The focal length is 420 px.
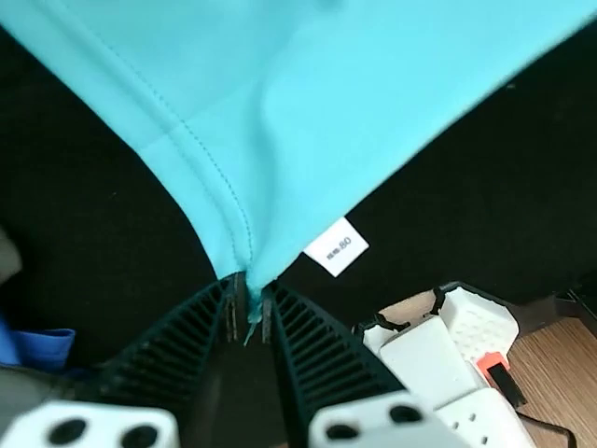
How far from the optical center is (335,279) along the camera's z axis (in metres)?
0.23

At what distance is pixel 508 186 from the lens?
214mm

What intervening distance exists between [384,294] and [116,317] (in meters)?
0.15

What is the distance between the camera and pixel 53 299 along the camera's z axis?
0.708 ft

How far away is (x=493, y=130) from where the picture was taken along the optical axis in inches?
7.71

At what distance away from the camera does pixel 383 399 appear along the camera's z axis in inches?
3.13

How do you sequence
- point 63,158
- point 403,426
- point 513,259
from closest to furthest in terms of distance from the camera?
1. point 403,426
2. point 63,158
3. point 513,259

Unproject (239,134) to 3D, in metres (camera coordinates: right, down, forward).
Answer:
(-0.018, -0.030, 0.154)

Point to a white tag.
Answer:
(336,246)

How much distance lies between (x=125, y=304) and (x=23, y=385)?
5.6 cm

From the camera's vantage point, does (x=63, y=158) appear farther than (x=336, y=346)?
Yes

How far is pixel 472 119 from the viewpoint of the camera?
191 millimetres

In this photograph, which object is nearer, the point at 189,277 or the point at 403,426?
the point at 403,426

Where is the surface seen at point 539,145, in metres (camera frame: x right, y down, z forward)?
(0.120, -0.035, 0.203)

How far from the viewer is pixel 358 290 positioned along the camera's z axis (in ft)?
0.79

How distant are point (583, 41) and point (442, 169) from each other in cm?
7.6

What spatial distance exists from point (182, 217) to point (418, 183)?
114 mm

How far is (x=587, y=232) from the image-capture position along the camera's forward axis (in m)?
0.24
